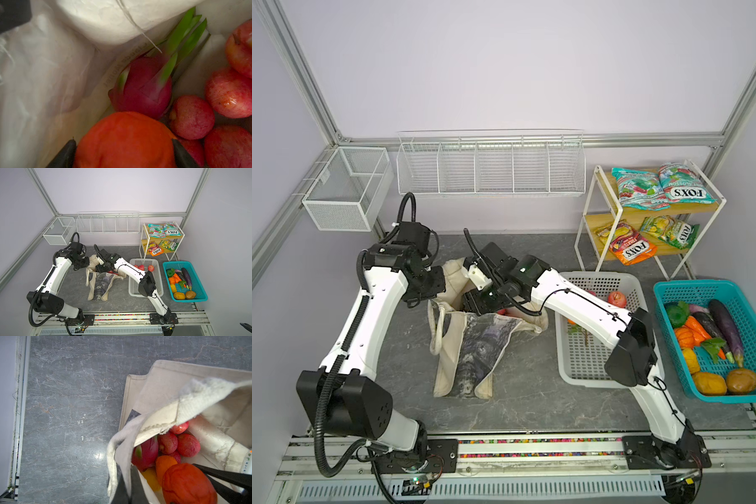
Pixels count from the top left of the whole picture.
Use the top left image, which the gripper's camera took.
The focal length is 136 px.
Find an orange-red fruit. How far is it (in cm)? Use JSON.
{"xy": [125, 163], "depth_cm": 7.1}
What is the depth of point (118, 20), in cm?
10.2
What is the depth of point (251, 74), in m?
0.145
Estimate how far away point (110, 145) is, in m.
0.077
